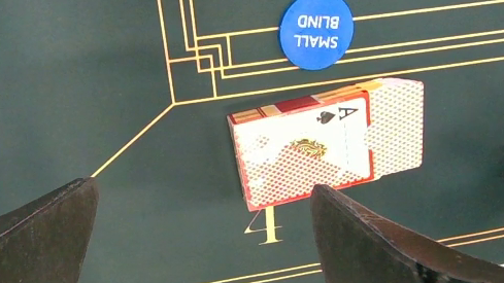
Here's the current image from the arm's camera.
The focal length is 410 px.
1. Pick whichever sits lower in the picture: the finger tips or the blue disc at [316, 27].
the finger tips
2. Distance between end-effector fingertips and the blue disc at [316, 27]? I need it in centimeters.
16 centimeters
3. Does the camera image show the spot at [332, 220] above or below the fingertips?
below
